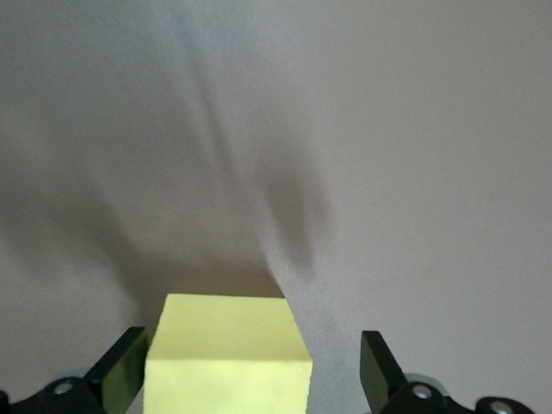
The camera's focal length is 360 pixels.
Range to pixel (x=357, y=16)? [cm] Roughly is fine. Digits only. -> 17
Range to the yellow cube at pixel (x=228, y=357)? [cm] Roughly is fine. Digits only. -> 13
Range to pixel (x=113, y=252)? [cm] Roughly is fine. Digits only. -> 18
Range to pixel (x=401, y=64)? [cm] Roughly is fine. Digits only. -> 18
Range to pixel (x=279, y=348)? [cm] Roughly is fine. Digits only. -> 14
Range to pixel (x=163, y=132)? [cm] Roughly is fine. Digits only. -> 17
